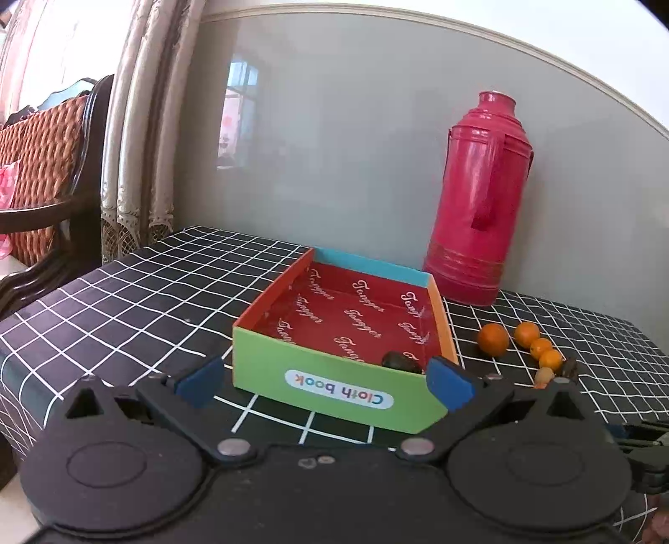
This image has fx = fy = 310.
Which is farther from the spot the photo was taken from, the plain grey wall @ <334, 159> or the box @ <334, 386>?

the plain grey wall

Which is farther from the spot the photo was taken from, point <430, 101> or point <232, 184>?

point <232, 184>

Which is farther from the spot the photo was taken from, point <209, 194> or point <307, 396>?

point <209, 194>

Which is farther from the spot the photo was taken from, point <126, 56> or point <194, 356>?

point <126, 56>

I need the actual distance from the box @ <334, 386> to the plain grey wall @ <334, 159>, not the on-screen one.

~49.0 cm

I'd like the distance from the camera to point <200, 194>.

~65.2 cm

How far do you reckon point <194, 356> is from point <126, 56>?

~65.1 cm

